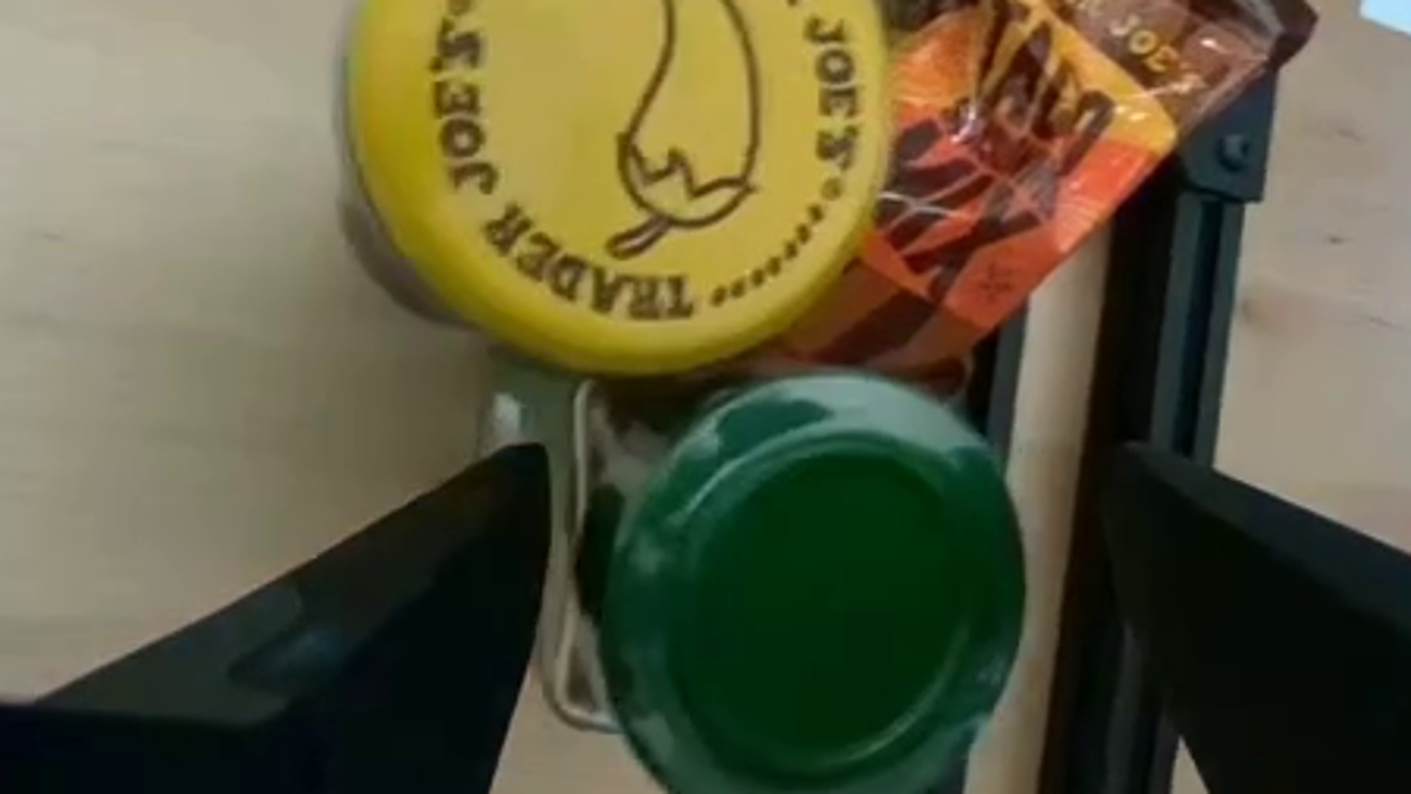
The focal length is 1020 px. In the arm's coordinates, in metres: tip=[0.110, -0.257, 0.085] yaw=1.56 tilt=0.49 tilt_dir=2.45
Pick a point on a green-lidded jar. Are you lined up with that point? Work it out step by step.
Green-lidded jar: pixel (813, 591)
Spot straight below the gripper: (835, 485)
Error right in the image ≈ -0.006 m
Error up in the image ≈ -0.009 m
Image right, in the arm's axes = (cos(yaw), sin(yaw)) = (cos(1.56), sin(1.56)) = (0.011, 1.000)
Image up, in the arm's axes = (-sin(yaw), cos(yaw)) = (-1.000, 0.011)
Move = error right * image right + error up * image up = -0.006 * (0.011, 1.000) + (-0.009) * (-1.000, 0.011) = (0.009, -0.006) m
Target = tip + move = (0.110, -0.257) + (0.009, -0.006) = (0.119, -0.263) m
Length of the move = sqrt(0.009^2 + (-0.006)^2) = 0.011 m
Lined up (within 0.02 m)? 0.011 < 0.02, so yes
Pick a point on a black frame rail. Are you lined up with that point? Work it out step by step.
Black frame rail: pixel (1158, 384)
Spot straight below the gripper: (835, 485)
Error right in the image ≈ 0.114 m
Error up in the image ≈ 0.004 m
Image right, in the arm's axes = (cos(yaw), sin(yaw)) = (cos(1.56), sin(1.56)) = (0.011, 1.000)
Image up, in the arm's axes = (-sin(yaw), cos(yaw)) = (-1.000, 0.011)
Move = error right * image right + error up * image up = 0.114 * (0.011, 1.000) + 0.004 * (-1.000, 0.011) = (-0.003, 0.114) m
Target = tip + move = (0.110, -0.257) + (-0.003, 0.114) = (0.107, -0.143) m
Length of the move = sqrt((-0.003)^2 + 0.114^2) = 0.114 m
Lined up (within 0.02 m)? 0.114 >= 0.02, so no
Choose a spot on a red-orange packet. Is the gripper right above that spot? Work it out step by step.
Red-orange packet: pixel (1058, 54)
Spot straight below the gripper: (835, 485)
Error right in the image ≈ 0.070 m
Error up in the image ≈ 0.067 m
Image right, in the arm's axes = (cos(yaw), sin(yaw)) = (cos(1.56), sin(1.56)) = (0.011, 1.000)
Image up, in the arm's axes = (-sin(yaw), cos(yaw)) = (-1.000, 0.011)
Move = error right * image right + error up * image up = 0.070 * (0.011, 1.000) + 0.067 * (-1.000, 0.011) = (-0.066, 0.071) m
Target = tip + move = (0.110, -0.257) + (-0.066, 0.071) = (0.044, -0.186) m
Length of the move = sqrt((-0.066)^2 + 0.071^2) = 0.097 m
Lined up (within 0.02 m)? 0.097 >= 0.02, so no
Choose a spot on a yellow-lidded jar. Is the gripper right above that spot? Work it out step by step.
Yellow-lidded jar: pixel (616, 83)
Spot straight below the gripper: (835, 485)
Error right in the image ≈ -0.026 m
Error up in the image ≈ 0.038 m
Image right, in the arm's axes = (cos(yaw), sin(yaw)) = (cos(1.56), sin(1.56)) = (0.011, 1.000)
Image up, in the arm's axes = (-sin(yaw), cos(yaw)) = (-1.000, 0.011)
Move = error right * image right + error up * image up = -0.026 * (0.011, 1.000) + 0.038 * (-1.000, 0.011) = (-0.038, -0.026) m
Target = tip + move = (0.110, -0.257) + (-0.038, -0.026) = (0.072, -0.283) m
Length of the move = sqrt((-0.038)^2 + (-0.026)^2) = 0.046 m
Lined up (within 0.02 m)? 0.046 >= 0.02, so no
